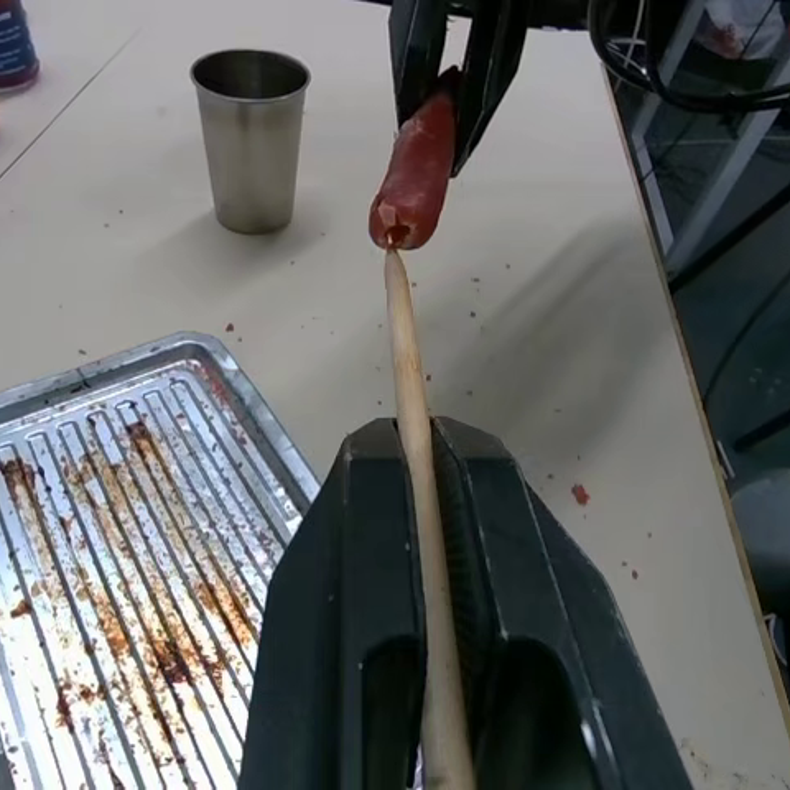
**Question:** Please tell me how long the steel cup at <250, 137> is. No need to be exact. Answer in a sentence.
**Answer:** The longest side of the steel cup at <250, 137> is approximately 10cm.

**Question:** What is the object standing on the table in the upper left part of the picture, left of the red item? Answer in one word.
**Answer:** Cup

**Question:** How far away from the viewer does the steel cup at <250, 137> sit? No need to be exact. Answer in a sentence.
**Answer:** The steel cup at <250, 137> is at a depth of 33cm.

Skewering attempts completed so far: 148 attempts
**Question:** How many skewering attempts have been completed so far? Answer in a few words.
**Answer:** 148 attempts

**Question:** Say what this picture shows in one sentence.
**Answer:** Two black grippers bring a wooden stick and a red, sausage-like item together over a messy pale table.

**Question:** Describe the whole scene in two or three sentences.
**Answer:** A black gripper in the foreground holds a pointed wooden stick whose tip meets the end of a red, sausage-like item held by a second black gripper. They are above a pale table scattered with small reddish crumbs, with a metal cup at the upper left and a stained, ridged metal tray at the lower left. Past the table's right edge is a darker area with cables and metal framing.

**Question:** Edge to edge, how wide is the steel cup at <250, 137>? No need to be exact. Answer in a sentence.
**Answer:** The real width of the steel cup at <250, 137> is roughly 5cm.

